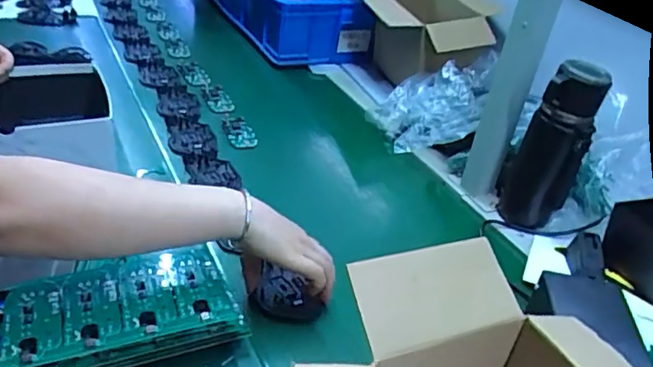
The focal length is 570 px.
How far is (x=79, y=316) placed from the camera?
1.641 feet

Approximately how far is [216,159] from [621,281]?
57.8 centimetres

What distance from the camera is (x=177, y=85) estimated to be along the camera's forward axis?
3.466 ft

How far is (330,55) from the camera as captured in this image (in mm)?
1281

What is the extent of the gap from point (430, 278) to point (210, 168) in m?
0.523

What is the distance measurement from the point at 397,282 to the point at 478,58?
2.477 feet

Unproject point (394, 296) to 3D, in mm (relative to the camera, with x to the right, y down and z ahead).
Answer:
(44, 72, 364)

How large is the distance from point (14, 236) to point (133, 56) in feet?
2.245

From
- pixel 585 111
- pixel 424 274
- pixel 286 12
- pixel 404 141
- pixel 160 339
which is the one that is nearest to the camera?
pixel 424 274

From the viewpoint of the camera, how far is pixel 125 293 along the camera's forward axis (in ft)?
1.729

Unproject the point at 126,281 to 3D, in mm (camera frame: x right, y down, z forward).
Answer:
(-190, 93, 538)

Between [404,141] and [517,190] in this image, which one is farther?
[404,141]

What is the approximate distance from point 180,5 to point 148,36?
0.409 m

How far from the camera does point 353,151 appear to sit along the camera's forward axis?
1023mm

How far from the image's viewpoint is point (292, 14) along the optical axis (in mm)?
1227

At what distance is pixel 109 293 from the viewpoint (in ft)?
1.719

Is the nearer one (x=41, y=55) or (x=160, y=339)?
(x=160, y=339)

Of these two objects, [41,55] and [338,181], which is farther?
[41,55]

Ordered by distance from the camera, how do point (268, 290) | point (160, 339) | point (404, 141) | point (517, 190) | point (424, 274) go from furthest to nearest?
1. point (404, 141)
2. point (517, 190)
3. point (268, 290)
4. point (160, 339)
5. point (424, 274)

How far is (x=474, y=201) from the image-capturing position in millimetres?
882

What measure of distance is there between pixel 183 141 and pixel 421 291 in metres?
0.581

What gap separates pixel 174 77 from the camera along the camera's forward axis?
1075mm

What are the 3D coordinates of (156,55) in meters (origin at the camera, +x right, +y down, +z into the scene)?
(-0.347, -0.260, 1.152)
